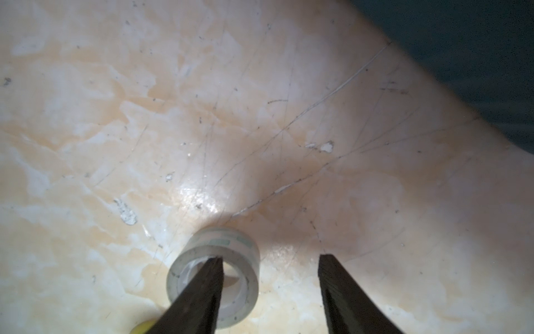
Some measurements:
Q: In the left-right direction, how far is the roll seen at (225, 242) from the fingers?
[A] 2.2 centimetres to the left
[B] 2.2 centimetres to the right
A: A
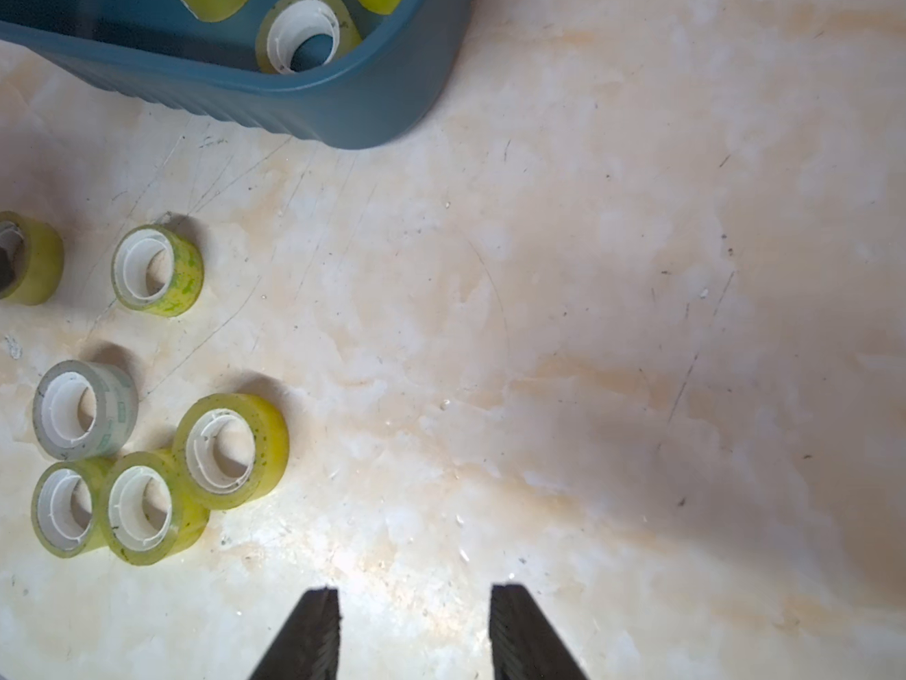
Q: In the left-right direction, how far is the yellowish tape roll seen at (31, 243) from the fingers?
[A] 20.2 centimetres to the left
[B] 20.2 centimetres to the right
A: A
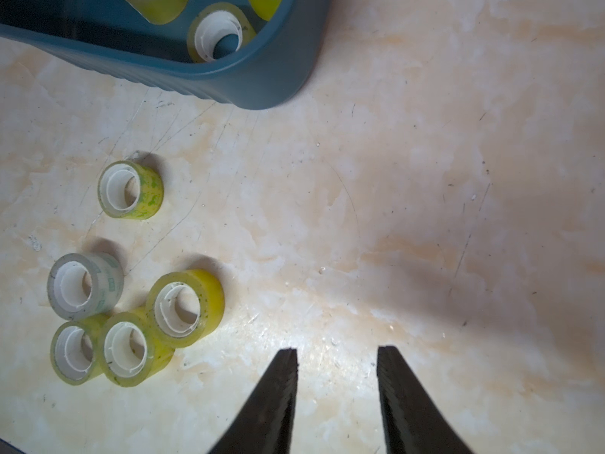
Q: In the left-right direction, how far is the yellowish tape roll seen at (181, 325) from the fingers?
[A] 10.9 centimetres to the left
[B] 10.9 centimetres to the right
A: A
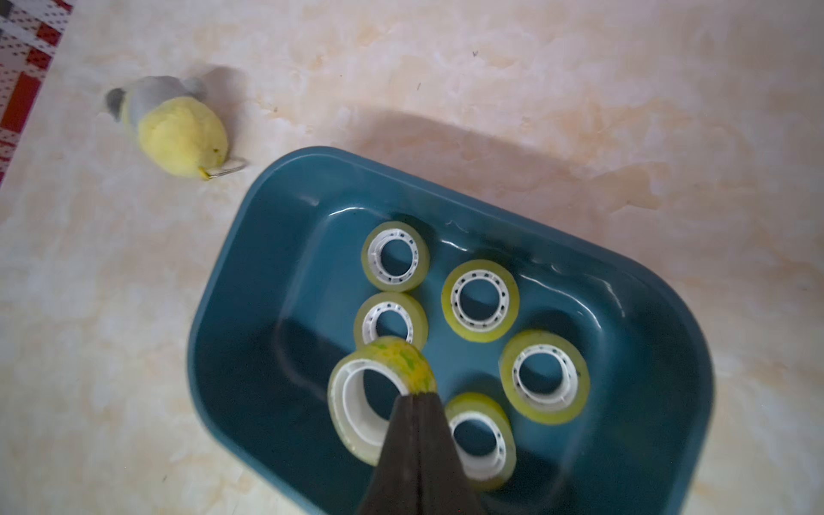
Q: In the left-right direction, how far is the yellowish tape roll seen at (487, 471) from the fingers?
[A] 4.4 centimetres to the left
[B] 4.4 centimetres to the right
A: B
